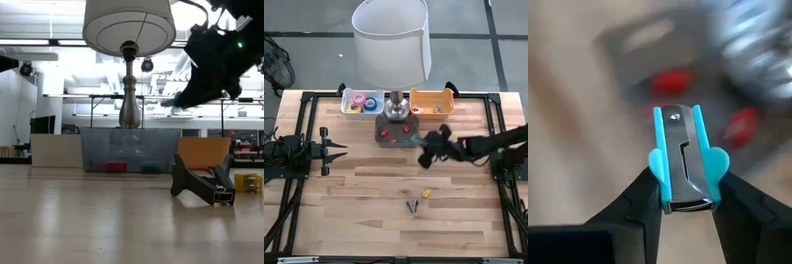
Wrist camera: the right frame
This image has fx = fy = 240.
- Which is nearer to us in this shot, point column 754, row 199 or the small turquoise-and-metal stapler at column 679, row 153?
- point column 754, row 199
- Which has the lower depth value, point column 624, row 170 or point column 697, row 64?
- point column 624, row 170
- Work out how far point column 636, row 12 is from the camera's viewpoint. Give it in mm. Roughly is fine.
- ~419 mm
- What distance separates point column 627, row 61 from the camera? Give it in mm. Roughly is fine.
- ~342 mm
